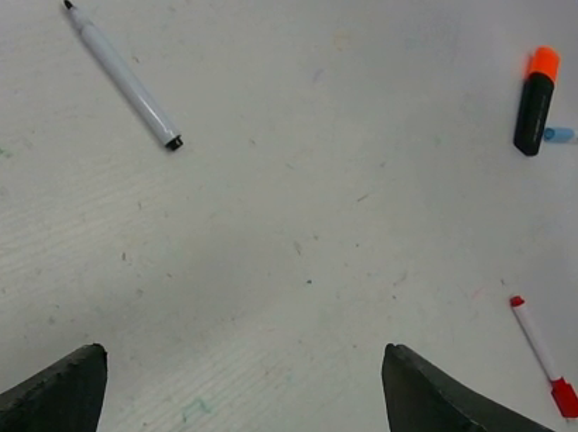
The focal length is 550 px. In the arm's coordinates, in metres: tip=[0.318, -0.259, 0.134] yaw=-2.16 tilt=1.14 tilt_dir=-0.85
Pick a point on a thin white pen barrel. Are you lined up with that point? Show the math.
Thin white pen barrel: pixel (522, 311)
Spot straight below the gripper: (125, 367)
Gap right in the picture: about 0.296 m
Gap up in the picture: about 0.048 m
Picture right, in the arm's axes = (cos(yaw), sin(yaw)) = (cos(-2.16), sin(-2.16)) = (-0.556, -0.831)
Picture up, in the arm's axes = (-sin(yaw), cos(yaw)) = (0.831, -0.556)
Move = gap right * picture right + gap up * picture up = 0.296 * (-0.556, -0.831) + 0.048 * (0.831, -0.556) = (-0.125, -0.273) m
Target = tip + move = (0.318, -0.259) + (-0.125, -0.273) = (0.193, -0.532) m
Distance to move = sqrt((-0.125)^2 + (-0.273)^2) = 0.300 m
Lined up (within 0.02 m)? 0.300 >= 0.02, so no
